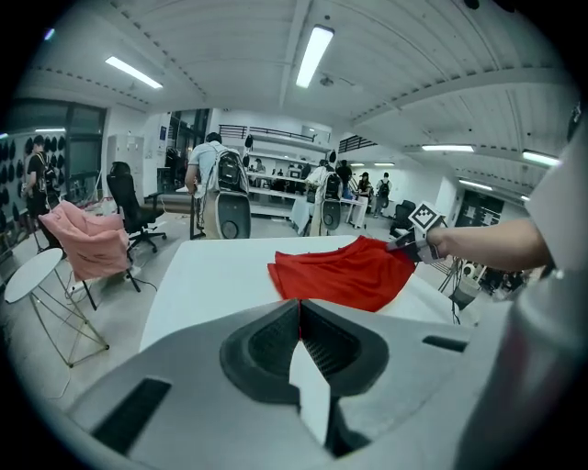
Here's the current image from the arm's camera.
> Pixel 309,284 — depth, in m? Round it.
Roughly 0.32 meters from the viewpoint.
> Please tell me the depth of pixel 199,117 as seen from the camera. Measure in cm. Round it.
Depth: 481 centimeters.
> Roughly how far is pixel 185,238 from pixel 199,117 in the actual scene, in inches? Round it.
Straight line: 285 inches.
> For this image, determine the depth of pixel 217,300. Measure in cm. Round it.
It's 25 centimeters away.
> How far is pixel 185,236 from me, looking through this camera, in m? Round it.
Maybe 1.83 meters.
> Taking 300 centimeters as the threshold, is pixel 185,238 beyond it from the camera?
no
